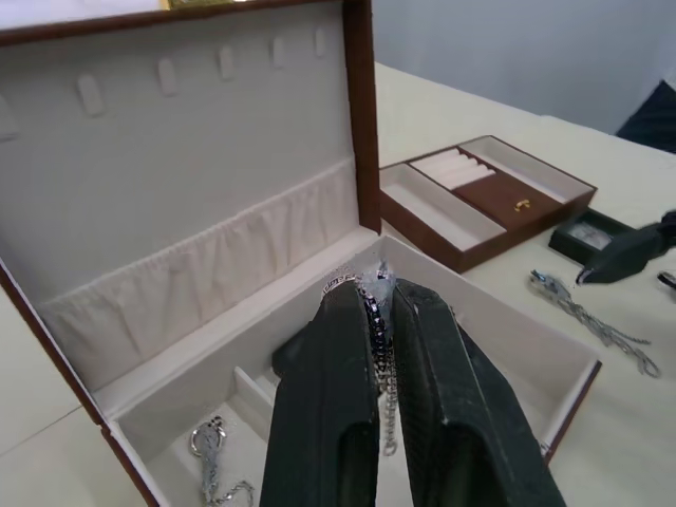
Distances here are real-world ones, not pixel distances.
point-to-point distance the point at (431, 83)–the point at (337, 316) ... 77.5 centimeters.
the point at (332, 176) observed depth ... 29.3 centimeters.
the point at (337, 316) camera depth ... 7.6 centimeters.
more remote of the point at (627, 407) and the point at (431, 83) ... The point at (431, 83).
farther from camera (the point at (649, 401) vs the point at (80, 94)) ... The point at (649, 401).
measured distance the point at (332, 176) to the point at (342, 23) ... 9.6 centimeters.
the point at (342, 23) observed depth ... 25.2 centimeters.
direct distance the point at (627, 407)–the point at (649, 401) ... 1.7 centimeters.
